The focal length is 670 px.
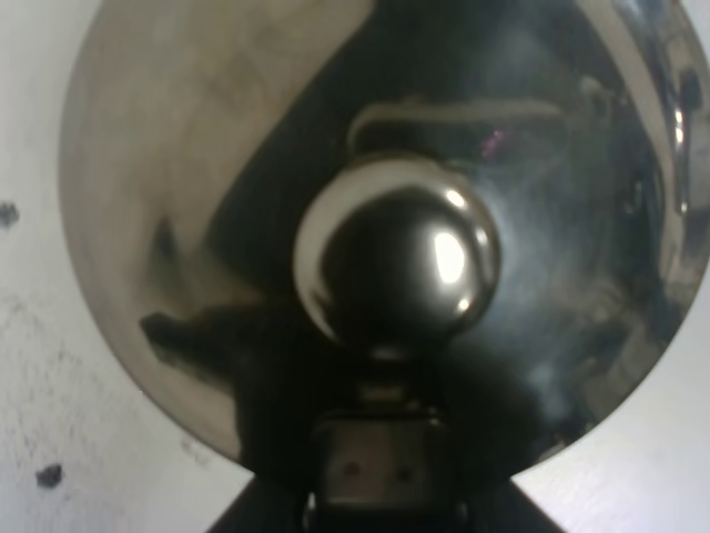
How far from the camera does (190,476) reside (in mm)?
244

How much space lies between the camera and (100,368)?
243mm

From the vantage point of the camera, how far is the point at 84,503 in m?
0.249

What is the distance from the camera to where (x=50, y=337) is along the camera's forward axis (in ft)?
0.801

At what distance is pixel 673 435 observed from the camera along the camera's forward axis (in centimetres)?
22.7

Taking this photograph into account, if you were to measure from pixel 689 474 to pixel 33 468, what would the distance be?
230 millimetres

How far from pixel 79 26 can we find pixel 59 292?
9.2 cm

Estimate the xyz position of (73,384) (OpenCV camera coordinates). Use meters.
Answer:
(-0.101, 0.044, 0.245)

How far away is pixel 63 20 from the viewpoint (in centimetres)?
23.3

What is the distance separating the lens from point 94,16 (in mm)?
226

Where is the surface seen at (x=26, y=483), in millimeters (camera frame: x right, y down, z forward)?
(-120, 81, 251)

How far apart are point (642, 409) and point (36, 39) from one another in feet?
0.791

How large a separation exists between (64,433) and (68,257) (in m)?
0.064

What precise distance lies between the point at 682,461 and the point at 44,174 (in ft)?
0.784

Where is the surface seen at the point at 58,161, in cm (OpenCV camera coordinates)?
(-9.7, -3.4, 22.4)

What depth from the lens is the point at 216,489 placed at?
24.4cm

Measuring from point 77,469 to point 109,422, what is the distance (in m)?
0.022

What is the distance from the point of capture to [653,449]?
8.97 inches
